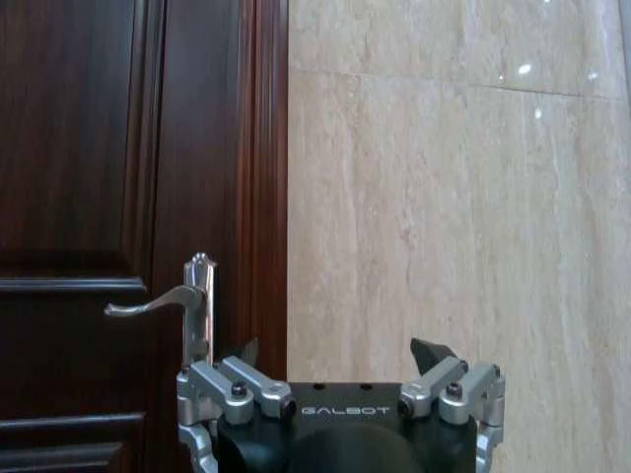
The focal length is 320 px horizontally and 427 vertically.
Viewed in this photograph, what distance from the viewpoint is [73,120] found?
442 millimetres

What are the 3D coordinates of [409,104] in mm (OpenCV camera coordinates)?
(110, -124, 389)

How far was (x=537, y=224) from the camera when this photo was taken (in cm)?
38.9

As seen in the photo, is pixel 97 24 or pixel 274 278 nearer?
pixel 274 278

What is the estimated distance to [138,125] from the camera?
17.82 inches

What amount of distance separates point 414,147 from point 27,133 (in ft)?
1.696

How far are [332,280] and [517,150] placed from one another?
26.2cm

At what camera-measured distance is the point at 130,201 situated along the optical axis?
44.1 centimetres

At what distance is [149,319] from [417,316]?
1.138ft

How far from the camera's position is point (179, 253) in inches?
17.36

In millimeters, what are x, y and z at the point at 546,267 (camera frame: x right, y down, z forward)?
(275, 24, 384)

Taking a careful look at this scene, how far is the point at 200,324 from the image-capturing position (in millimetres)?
429

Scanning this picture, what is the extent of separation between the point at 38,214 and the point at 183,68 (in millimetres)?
245

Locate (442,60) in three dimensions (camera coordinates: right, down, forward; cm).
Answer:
(15.4, -17.0, 39.9)

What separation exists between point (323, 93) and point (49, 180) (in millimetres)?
382

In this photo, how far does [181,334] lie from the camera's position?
1.412ft

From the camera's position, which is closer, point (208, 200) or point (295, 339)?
point (295, 339)

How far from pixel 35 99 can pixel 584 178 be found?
28.93 inches

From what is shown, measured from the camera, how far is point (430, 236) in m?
0.374

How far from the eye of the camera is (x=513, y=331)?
37.2cm
